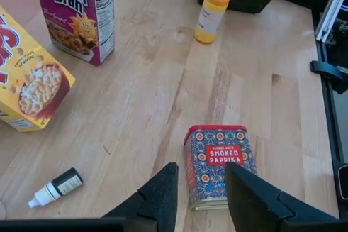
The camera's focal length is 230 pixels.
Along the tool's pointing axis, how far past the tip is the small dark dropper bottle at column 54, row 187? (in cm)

About 8.4 centimeters, forward only.

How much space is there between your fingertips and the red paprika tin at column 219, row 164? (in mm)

124 millimeters from the fingertips.

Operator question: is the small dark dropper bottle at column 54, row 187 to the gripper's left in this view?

Yep

